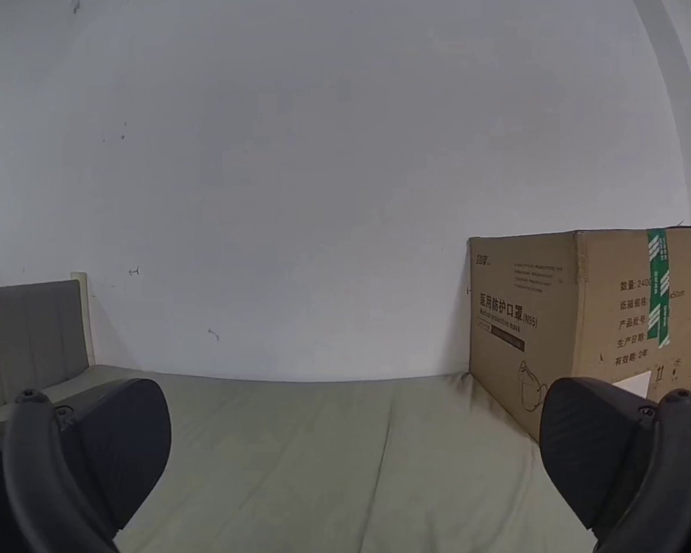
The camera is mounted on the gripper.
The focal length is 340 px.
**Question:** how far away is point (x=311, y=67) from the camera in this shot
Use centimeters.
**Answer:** 108.7 cm.

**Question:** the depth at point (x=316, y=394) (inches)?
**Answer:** 41.6 in.

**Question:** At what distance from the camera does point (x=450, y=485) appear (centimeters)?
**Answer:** 56.5 cm.

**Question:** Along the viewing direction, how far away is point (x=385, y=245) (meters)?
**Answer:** 1.146 m.

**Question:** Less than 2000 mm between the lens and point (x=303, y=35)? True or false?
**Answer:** True.

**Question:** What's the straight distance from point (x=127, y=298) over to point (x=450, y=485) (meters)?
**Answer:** 1.245 m.

